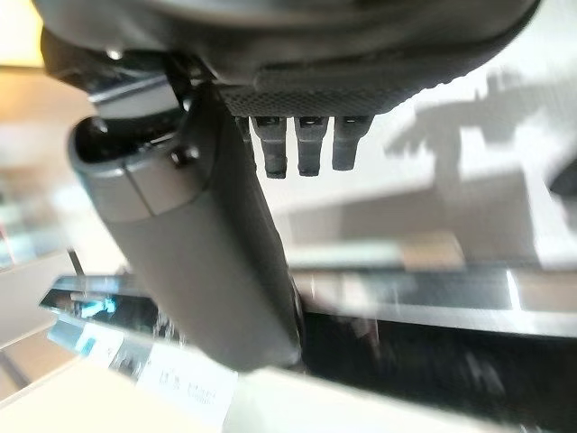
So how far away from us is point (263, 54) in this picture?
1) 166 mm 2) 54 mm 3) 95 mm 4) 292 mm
2) 54 mm
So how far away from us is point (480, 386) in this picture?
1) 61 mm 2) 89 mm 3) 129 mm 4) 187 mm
2) 89 mm
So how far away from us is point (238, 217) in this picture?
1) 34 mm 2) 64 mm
2) 64 mm
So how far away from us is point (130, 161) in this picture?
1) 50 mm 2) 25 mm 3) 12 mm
1) 50 mm
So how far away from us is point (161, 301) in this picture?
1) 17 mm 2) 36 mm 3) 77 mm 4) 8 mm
3) 77 mm
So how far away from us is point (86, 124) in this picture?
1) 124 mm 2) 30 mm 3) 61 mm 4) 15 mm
3) 61 mm
